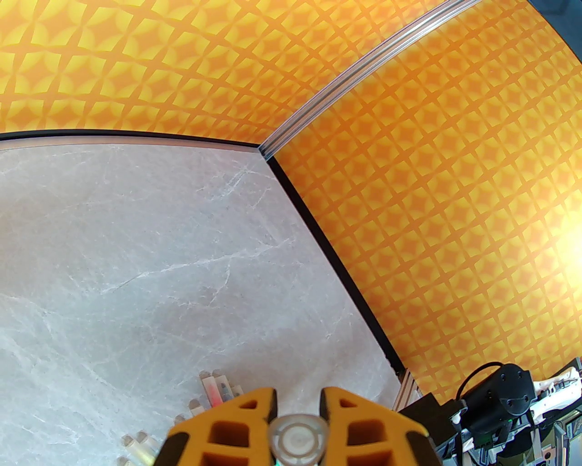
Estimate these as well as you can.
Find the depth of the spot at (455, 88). 56.9 cm
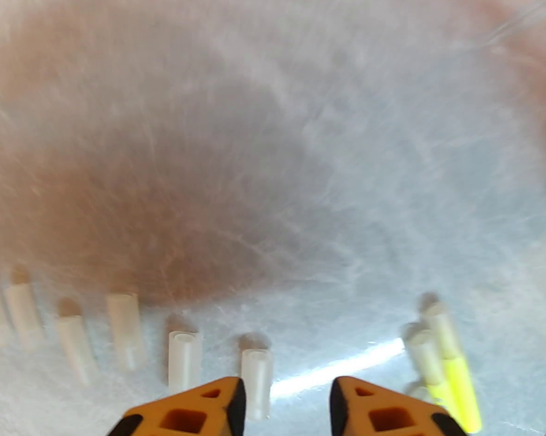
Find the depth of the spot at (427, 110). 15.9 cm
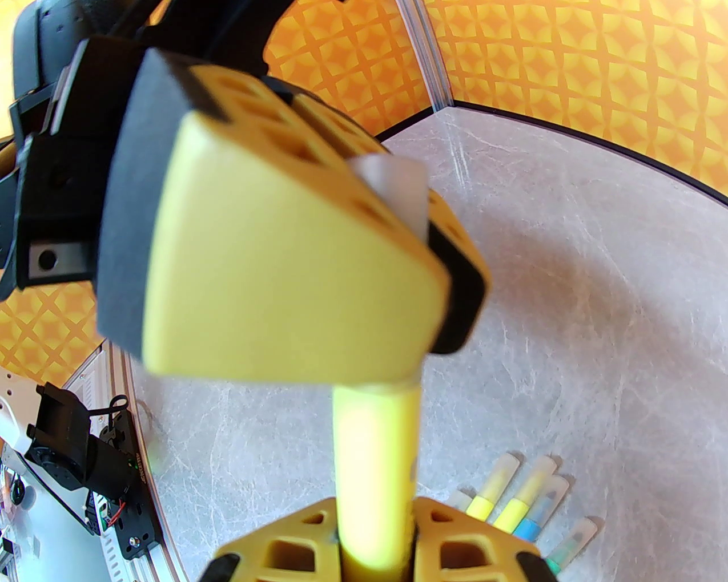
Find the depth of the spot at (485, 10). 46.9 cm
